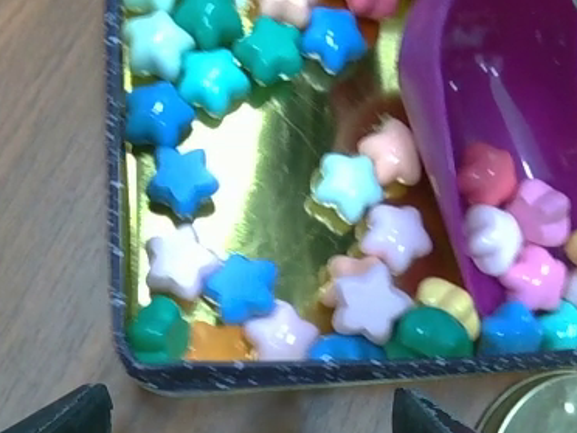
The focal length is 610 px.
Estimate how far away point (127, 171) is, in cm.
19.6
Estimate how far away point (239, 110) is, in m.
0.210
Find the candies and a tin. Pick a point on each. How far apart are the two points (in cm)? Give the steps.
Candies: at (213, 81), depth ~ 20.0 cm
Tin: at (110, 159), depth ~ 18.6 cm
Offset in the image plane ~ 4.2 cm
Depth offset = 20.0 - 18.6 = 1.4 cm
Straight-line distance = sqrt(offset in the image plane**2 + depth offset**2) = sqrt(4.2**2 + 1.4**2) = 4.4 cm
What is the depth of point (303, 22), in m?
0.214
